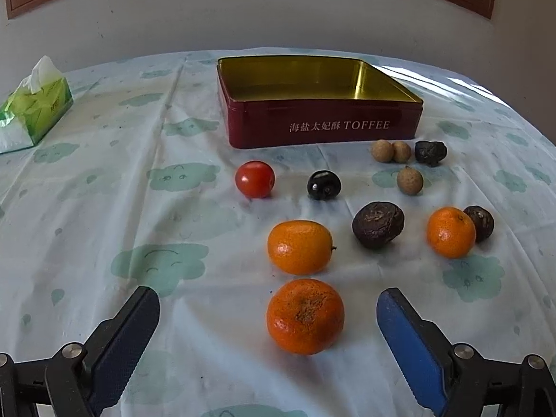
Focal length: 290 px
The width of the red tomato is 3.1 centimetres.
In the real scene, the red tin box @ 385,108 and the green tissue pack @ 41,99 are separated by 46.1 centimetres, point to point.
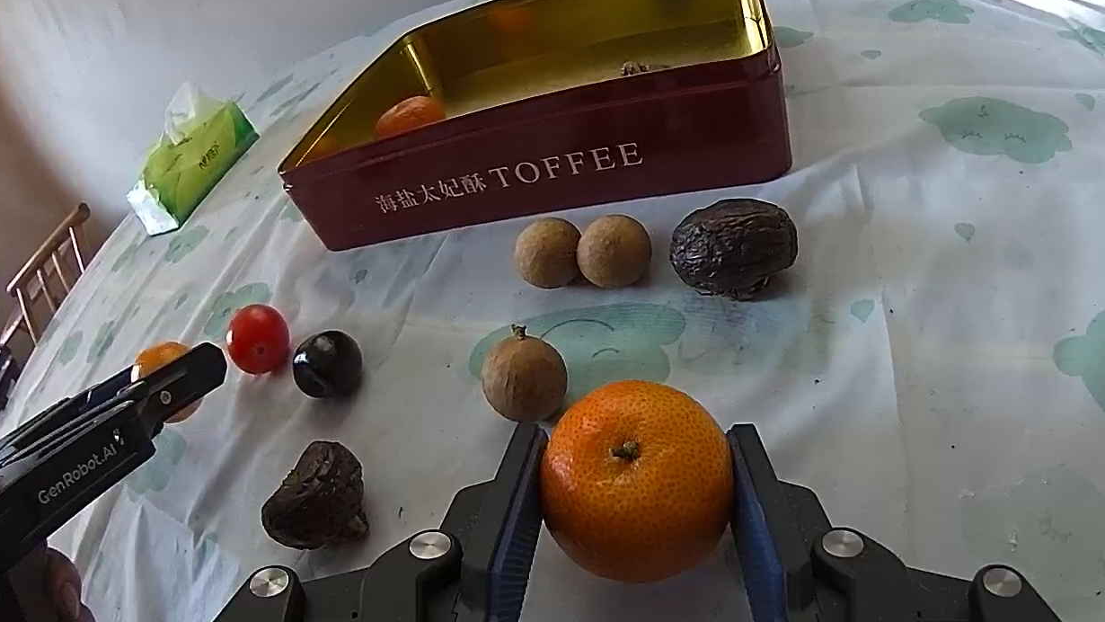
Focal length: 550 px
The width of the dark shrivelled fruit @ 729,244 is 3.6 centimetres.
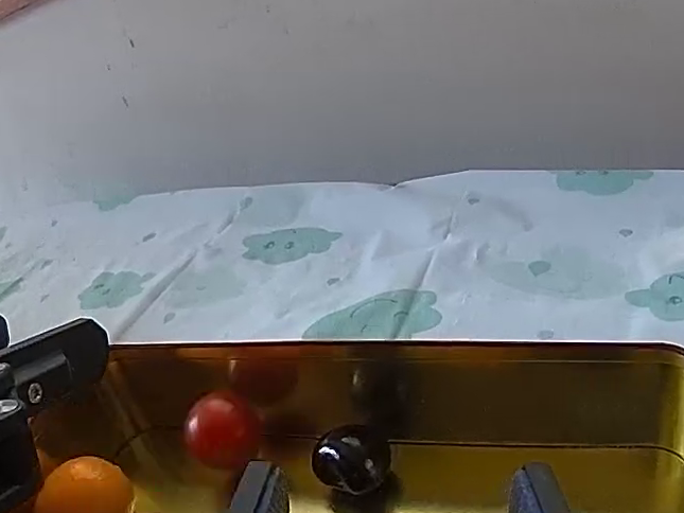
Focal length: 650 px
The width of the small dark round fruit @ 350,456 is 2.7 centimetres.
